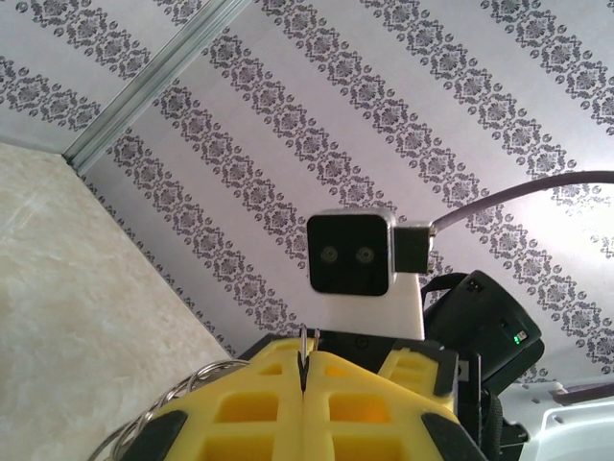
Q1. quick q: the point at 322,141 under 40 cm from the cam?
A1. No

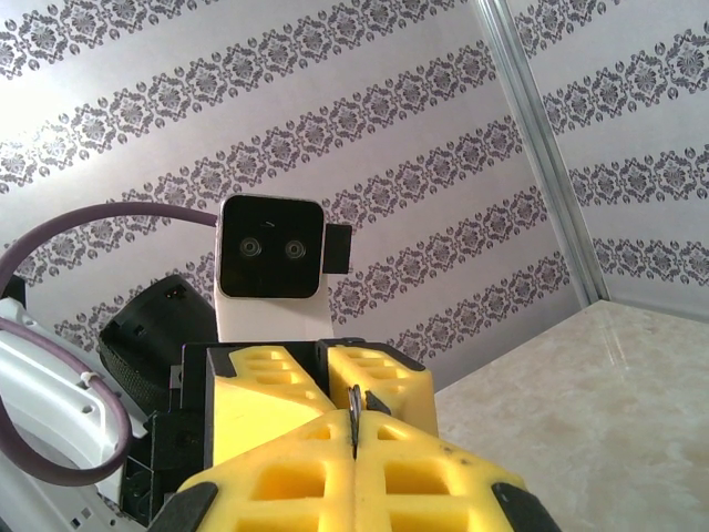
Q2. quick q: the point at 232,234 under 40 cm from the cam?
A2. Yes

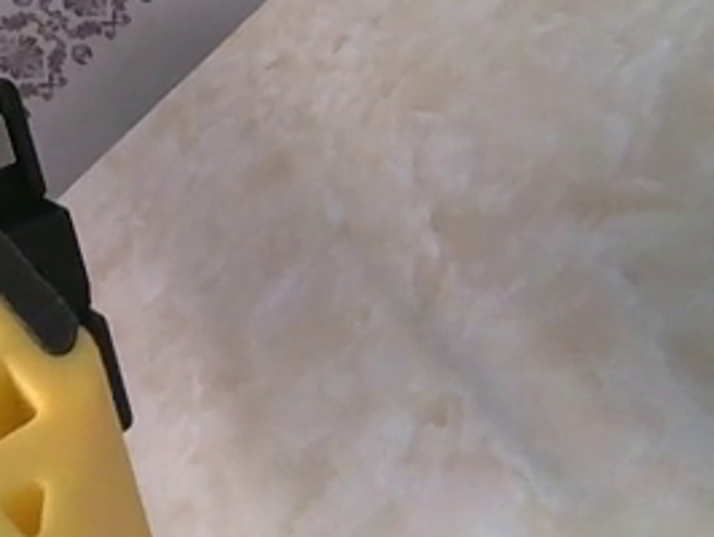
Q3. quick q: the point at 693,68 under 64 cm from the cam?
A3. Yes

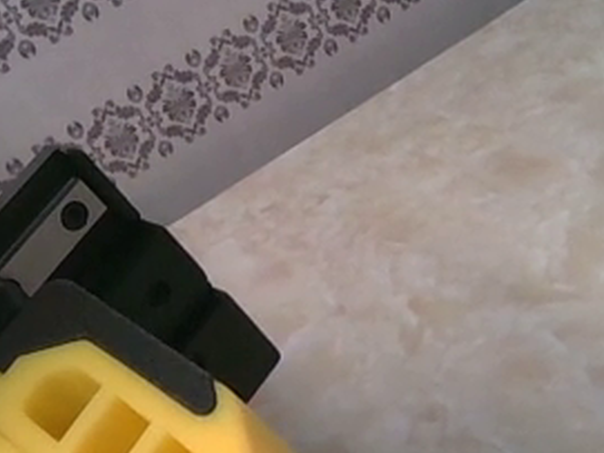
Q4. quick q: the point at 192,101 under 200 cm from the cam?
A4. Yes

